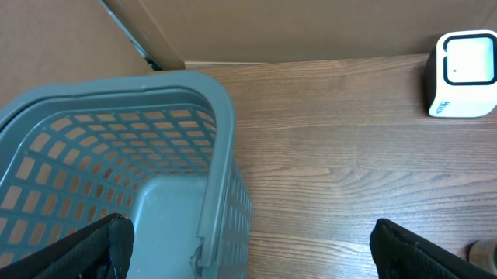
> Is the grey basket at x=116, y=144 inside 0.2m of the manipulator's finger tips? Yes or no?
No.
